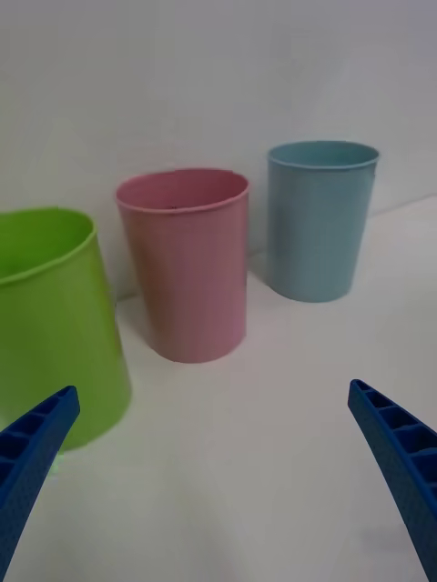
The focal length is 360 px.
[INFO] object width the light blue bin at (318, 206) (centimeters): 14.2
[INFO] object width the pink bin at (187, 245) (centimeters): 13.5
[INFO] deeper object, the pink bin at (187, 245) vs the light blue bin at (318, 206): light blue bin
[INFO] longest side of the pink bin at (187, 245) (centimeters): 26.5
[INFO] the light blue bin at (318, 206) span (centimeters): 26.2
